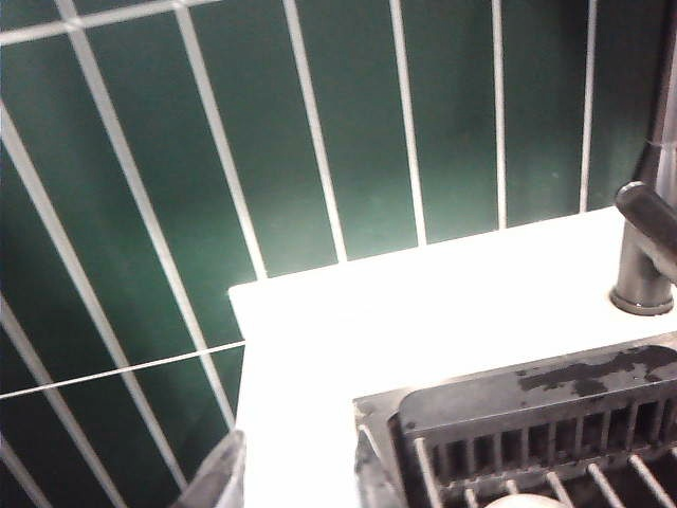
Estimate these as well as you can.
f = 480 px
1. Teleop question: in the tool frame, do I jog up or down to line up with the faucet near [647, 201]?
down
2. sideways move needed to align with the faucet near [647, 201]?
right: 7.5 in
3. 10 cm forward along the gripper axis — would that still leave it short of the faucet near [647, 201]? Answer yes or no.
yes
